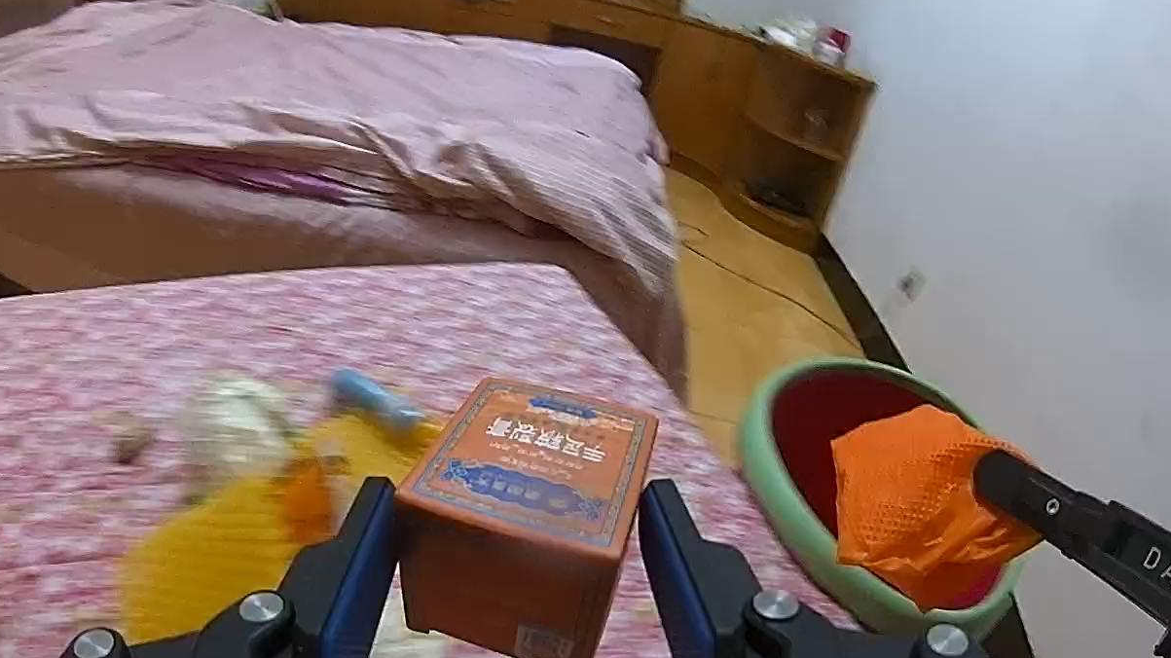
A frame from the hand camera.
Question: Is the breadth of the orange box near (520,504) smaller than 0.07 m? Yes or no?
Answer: Yes.

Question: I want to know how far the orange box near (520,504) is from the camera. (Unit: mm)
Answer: I'd say 108 mm.

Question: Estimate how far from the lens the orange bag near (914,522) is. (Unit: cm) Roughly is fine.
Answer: About 18 cm from the camera.

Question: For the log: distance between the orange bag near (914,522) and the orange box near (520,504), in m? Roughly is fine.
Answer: Straight line: 0.16 m.

